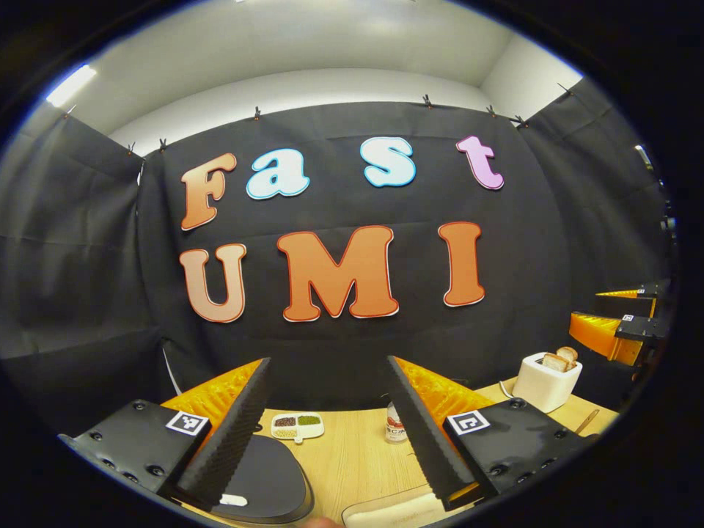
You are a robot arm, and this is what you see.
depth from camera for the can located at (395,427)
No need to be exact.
About 43 cm.
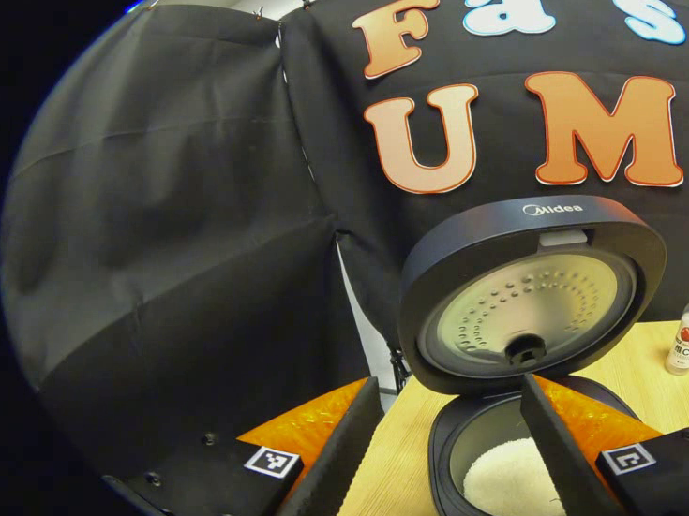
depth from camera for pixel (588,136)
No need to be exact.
About 43 cm.
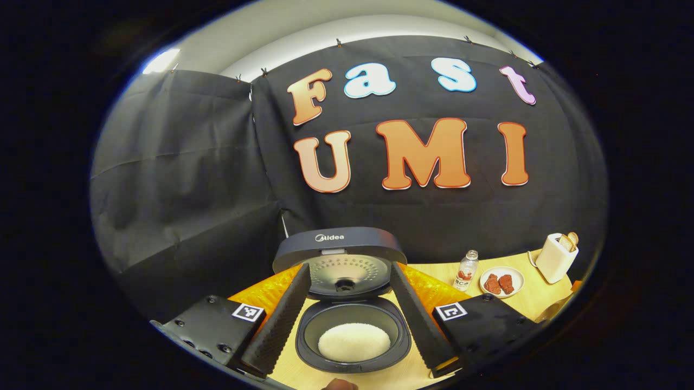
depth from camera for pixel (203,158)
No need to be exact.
About 60 cm.
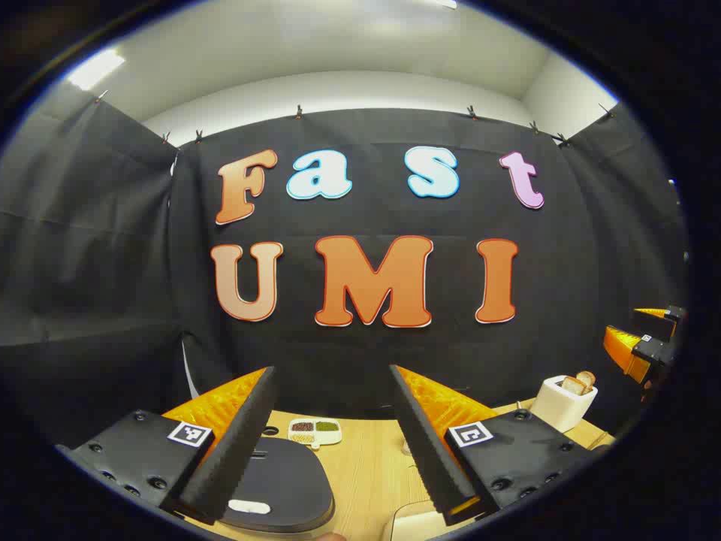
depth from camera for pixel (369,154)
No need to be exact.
About 78 cm.
